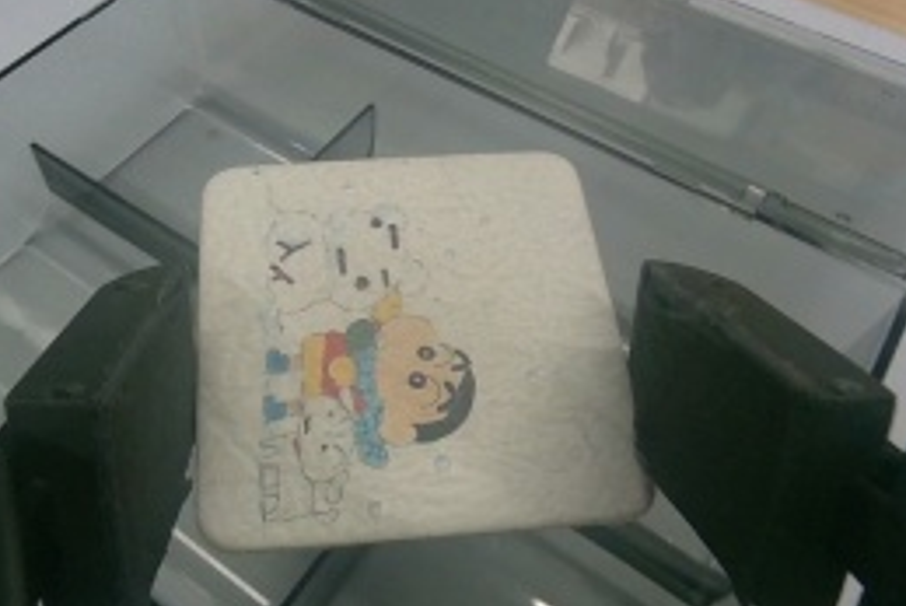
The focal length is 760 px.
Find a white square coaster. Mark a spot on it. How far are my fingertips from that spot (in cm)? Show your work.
Where the fingertips would meet: pixel (419, 369), depth ≈ 11.2 cm
White square coaster: pixel (414, 408), depth ≈ 8.9 cm
Ahead = object depth - fingertip depth = 8.9 - 11.2 = -2.3 cm
Right of the fingertips ≈ -0.2 cm
Down from the fingertips ≈ 0.3 cm
Straight-line distance = √(ahead² + right² + down²) = √((-2.3)² + (-0.2)² + 0.3²) = 2.3 cm
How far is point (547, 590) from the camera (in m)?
0.151
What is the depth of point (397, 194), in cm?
10.0
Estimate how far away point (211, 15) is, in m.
0.216
